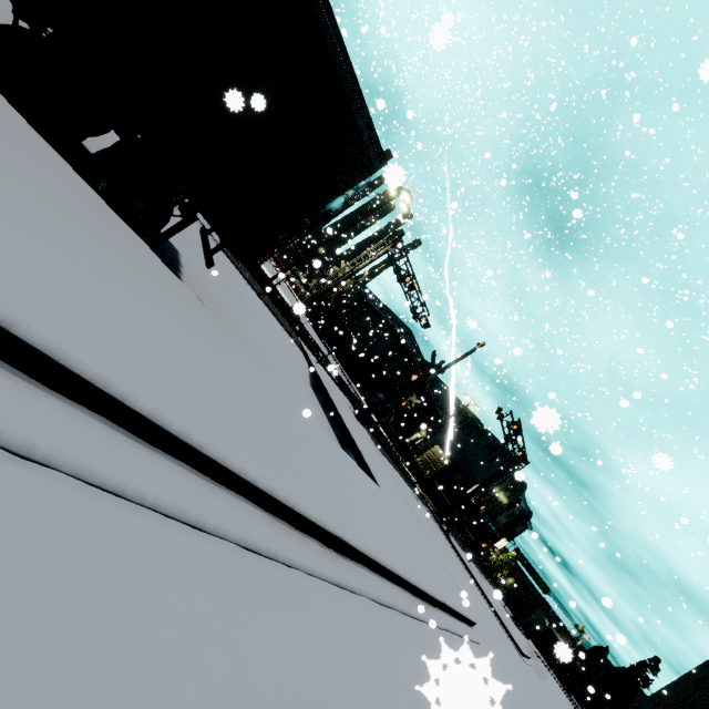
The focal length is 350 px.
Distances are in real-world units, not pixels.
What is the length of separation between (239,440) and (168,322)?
1.32 metres

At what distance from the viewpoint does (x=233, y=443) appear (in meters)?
2.94

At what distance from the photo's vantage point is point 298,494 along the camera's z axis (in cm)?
359

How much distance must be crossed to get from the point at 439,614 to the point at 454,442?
212 ft

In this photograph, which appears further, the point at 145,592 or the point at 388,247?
the point at 388,247

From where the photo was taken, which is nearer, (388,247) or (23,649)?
(23,649)

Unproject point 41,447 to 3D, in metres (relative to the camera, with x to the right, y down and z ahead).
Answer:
(-1.45, 0.43, 1.65)

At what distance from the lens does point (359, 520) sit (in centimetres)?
537

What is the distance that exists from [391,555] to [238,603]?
12.9 ft

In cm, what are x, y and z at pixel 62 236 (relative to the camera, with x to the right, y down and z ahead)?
(-213, -86, 258)

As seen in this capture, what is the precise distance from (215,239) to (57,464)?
418 inches

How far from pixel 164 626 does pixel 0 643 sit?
2.32 feet

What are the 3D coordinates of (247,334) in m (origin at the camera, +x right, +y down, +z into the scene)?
(-2.67, -0.51, 8.85)

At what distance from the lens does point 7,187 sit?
2.34m

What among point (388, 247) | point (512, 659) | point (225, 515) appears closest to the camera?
point (225, 515)

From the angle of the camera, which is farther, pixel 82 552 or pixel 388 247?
pixel 388 247

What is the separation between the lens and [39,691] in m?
1.19

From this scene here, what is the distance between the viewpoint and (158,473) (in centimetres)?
225

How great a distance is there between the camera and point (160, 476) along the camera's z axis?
2254 mm

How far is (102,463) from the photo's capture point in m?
1.89

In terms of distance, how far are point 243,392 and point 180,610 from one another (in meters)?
2.44

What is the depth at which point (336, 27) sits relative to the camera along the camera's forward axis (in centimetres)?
457

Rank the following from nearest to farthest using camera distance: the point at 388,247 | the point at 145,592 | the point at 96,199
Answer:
the point at 145,592, the point at 96,199, the point at 388,247
